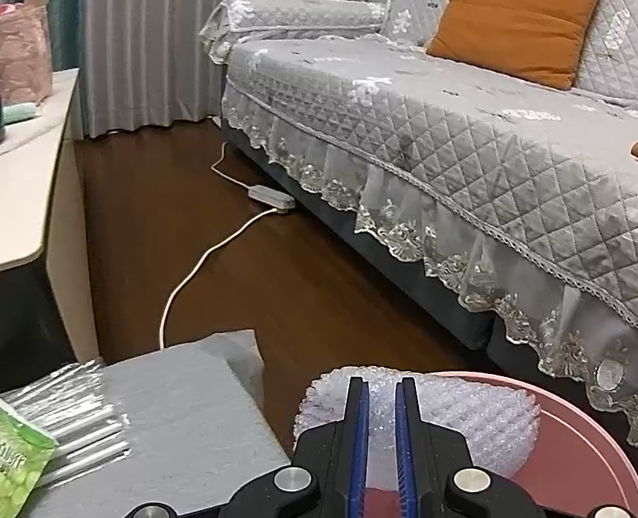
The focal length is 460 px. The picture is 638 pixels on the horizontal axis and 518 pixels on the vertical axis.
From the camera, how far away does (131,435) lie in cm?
25.4

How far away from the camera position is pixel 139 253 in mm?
1046

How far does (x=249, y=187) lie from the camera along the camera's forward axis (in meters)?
1.366

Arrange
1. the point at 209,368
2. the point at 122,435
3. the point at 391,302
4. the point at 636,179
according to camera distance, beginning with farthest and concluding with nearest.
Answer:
the point at 391,302, the point at 636,179, the point at 209,368, the point at 122,435

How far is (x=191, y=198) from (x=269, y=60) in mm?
458

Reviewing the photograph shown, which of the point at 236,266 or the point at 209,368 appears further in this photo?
the point at 236,266

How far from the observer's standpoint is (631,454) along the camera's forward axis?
438 millimetres

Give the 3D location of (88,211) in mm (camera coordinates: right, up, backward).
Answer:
(-696, 144, -1243)

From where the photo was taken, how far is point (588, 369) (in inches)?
19.13

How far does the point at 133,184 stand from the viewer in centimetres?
142.9

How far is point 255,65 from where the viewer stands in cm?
125.0

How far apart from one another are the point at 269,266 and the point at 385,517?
67.3 centimetres

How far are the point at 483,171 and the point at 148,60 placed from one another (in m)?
1.786

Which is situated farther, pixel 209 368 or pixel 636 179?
pixel 636 179

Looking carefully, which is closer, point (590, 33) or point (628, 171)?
point (628, 171)

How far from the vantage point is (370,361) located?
761mm

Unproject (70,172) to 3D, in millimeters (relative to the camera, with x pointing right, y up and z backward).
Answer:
(-367, 127, -591)

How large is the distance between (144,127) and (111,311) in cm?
144.6

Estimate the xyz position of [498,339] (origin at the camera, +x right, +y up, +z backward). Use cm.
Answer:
(27.2, -12.3, -65.1)

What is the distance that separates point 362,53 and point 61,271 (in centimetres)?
112.8

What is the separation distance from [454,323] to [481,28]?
2.982 feet

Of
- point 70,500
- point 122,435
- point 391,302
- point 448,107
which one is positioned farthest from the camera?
point 391,302

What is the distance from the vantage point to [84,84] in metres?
1.749
